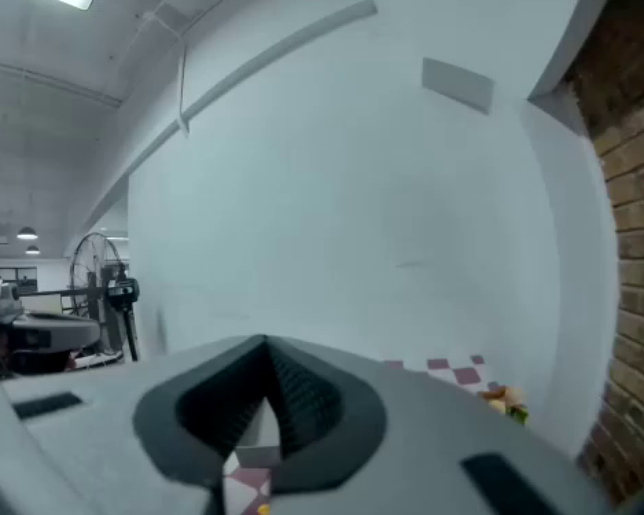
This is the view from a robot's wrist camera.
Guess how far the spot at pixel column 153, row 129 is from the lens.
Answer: Around 95.6 cm.
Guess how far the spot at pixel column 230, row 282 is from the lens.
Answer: Around 86.7 cm.
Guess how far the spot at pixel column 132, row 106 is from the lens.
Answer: Around 108.6 cm.
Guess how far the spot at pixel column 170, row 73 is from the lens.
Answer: Around 88.6 cm.
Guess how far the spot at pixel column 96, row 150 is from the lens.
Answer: Around 142.1 cm.
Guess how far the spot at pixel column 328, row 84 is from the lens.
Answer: Around 65.0 cm.
